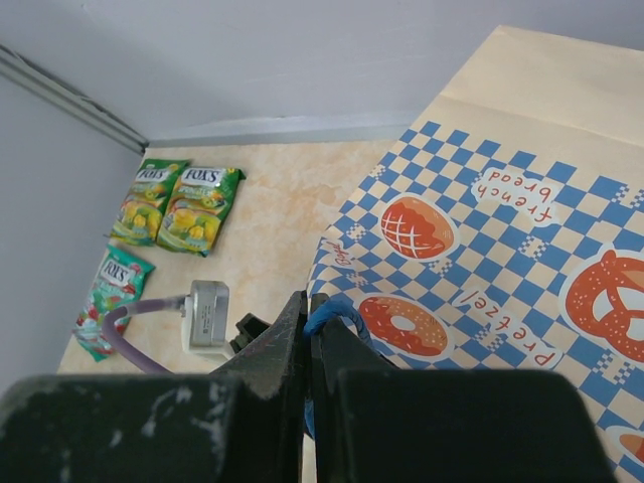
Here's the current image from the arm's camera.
Query: which of the surface at (67, 417) and the surface at (249, 245) does the camera see from farther away
Use a full sentence.
Result: Of the surface at (67, 417) and the surface at (249, 245), the one farther from the camera is the surface at (249, 245).
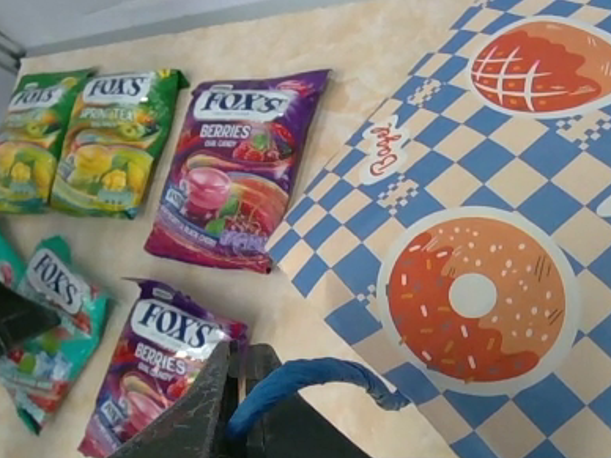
Query: which of the surface at (421, 8) and the surface at (443, 419) does the camera see from farther away
Use a full sentence.
Result: Of the surface at (421, 8) and the surface at (443, 419), the one farther from the camera is the surface at (421, 8).
